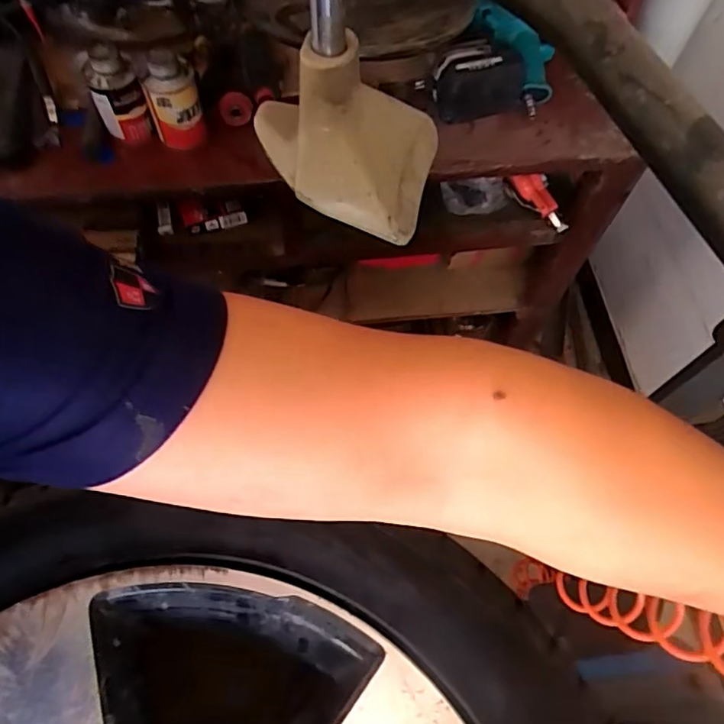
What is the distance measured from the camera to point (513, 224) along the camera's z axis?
943 millimetres

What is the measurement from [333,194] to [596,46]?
238 mm

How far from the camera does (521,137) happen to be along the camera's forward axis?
0.778 m

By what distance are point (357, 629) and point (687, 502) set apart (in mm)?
256

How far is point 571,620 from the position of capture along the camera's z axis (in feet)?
2.624

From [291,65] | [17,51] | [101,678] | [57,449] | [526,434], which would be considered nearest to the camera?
[57,449]

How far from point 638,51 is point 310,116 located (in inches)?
10.11

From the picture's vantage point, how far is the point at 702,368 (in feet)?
1.668

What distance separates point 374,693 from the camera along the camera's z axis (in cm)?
38.0

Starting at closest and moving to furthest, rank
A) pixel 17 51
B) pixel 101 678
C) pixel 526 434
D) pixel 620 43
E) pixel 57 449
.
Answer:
1. pixel 57 449
2. pixel 526 434
3. pixel 101 678
4. pixel 620 43
5. pixel 17 51

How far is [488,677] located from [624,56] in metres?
0.455

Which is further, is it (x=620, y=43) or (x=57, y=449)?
(x=620, y=43)

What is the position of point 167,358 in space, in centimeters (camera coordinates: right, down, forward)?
(-6.3, -0.1, 18.5)

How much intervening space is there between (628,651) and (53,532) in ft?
2.412

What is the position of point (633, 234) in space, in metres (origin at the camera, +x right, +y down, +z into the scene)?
(0.663, -0.310, 1.390)

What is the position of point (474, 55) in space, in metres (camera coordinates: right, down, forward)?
(0.145, -0.395, 0.733)

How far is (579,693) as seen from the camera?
1.286ft

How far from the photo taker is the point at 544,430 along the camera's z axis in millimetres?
216

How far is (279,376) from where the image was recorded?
7.88 inches

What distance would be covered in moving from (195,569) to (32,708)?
12.7 cm

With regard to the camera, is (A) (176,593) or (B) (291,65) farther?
(B) (291,65)

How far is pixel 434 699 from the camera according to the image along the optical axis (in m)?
0.379

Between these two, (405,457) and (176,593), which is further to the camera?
(176,593)
